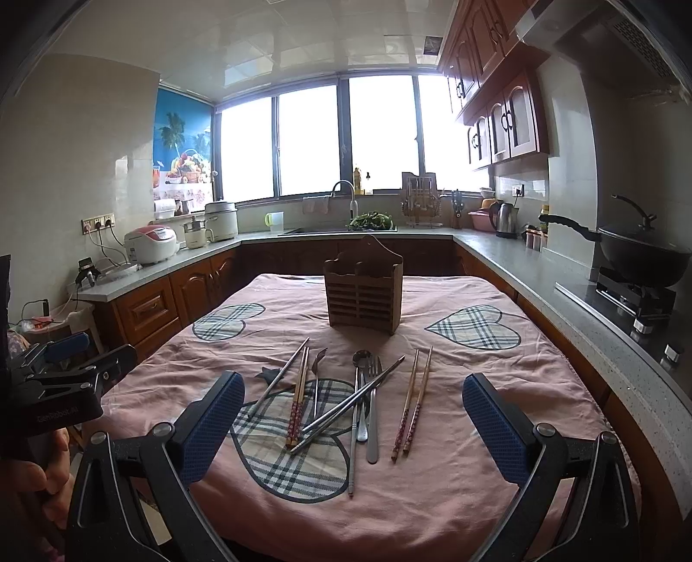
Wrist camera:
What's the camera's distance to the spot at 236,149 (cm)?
223.4
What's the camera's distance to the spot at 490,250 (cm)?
106.5
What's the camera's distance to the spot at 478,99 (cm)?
114.7
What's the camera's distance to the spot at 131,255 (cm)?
114.1
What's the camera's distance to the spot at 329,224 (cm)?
213.6
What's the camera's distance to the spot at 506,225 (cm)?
143.1
